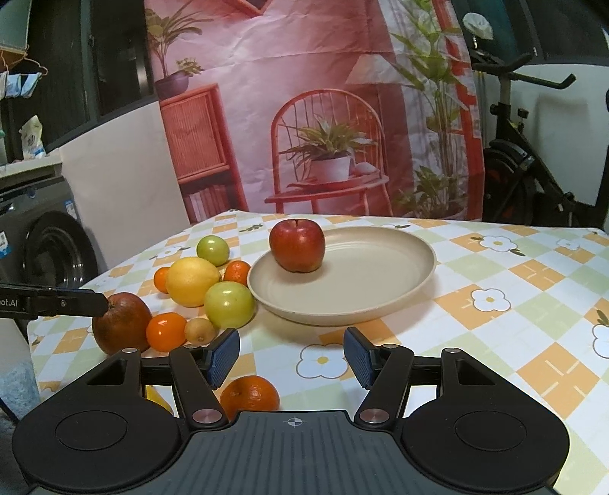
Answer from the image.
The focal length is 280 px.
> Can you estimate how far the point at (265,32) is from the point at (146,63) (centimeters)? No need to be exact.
About 75cm.
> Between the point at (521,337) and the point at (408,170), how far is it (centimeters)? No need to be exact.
About 96cm.
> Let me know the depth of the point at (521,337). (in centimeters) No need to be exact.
About 16cm.
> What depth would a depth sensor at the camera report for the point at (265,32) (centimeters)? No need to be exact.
About 71cm.
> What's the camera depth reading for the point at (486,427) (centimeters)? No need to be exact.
About 4cm.
